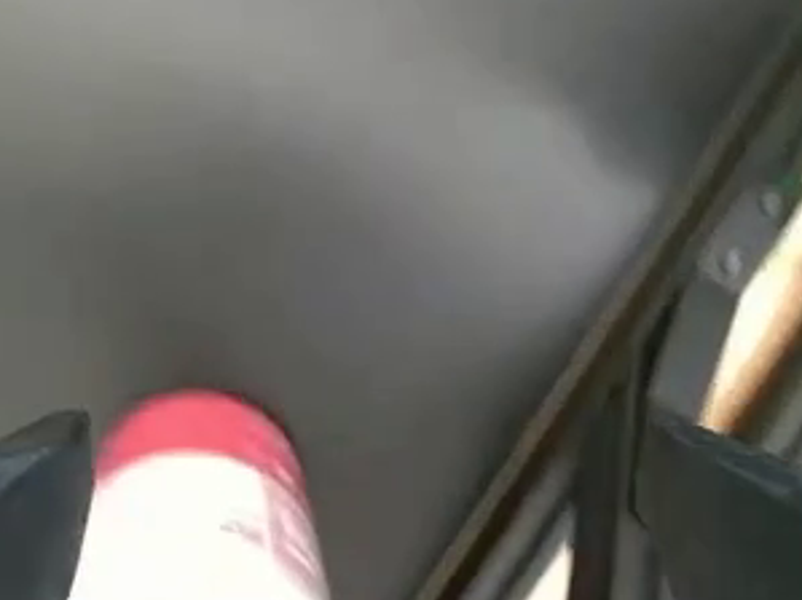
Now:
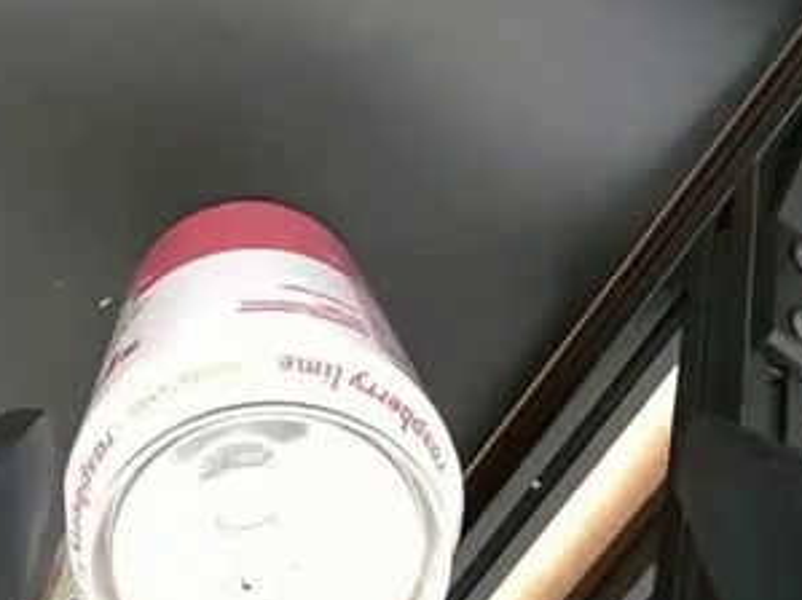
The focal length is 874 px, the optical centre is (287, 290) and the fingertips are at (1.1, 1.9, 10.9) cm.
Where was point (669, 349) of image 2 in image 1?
[573, 515]
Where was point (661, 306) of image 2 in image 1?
[563, 476]
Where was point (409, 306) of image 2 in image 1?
[347, 479]
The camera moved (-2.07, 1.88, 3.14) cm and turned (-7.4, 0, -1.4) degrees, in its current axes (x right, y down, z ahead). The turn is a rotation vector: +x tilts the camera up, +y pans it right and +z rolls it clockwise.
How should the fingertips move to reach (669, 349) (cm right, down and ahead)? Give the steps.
Match in image 1: (573, 515)
Lens distortion: small
Corrected for the turn = (573, 515) rotated by (7.4, 0, 1.4) degrees = (562, 405)
Shift in x = 562 - 669 = -107 px
Pixels from centre = 562 - 287 = 275 px
Depth = (focal length · move right - pixels from centre · move ahead) / shift = (874 · (-2.07) - 275 · 3.14) / (-107) = (-1809.18 - 863.5) / (-107) = -2672.68 / (-107) = 25.0 cm
Right of the camera = (x - centre x) · depth / focal length = (669 - 287) · 25.0 / 874 = 10.9 cm
Down from the camera = (y - centre y) · depth / focal length = (349 - 290) · 25.0 / 874 = 1.7 cm
From the fingertips = (right, down, depth) - fingertips = (10.9, 1.7, 25.0) - (1.1, 1.9, 10.9) = (9.8, -0.2, 14.1) cm
Between the fingers? no
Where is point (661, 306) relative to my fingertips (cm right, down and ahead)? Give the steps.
Match in image 1: (563, 476)
Lens distortion: small
Corrected for the turn = (563, 476) rotated by (7.4, 0, 1.4) degrees = (555, 367)
Shift in x = 555 - 661 = -106 px
Pixels from centre = 555 - 287 = 268 px
Depth = (focal length · move right - pixels from centre · move ahead) / shift = (874 · (-2.07) - 268 · 3.14) / (-106) = (-1809.18 - 841.52) / (-106) = -2650.7 / (-106) = 25.0 cm
Right of the camera = (x - centre x) · depth / focal length = (661 - 287) · 25.0 / 874 = 10.7 cm
Down from the camera = (y - centre y) · depth / focal length = (306 - 290) · 25.0 / 874 = 0.5 cm
From the fingertips = (right, down, depth) - fingertips = (10.7, 0.5, 25.0) - (1.1, 1.9, 10.9) = (9.6, -1.4, 14.1) cm
Between the fingers? no
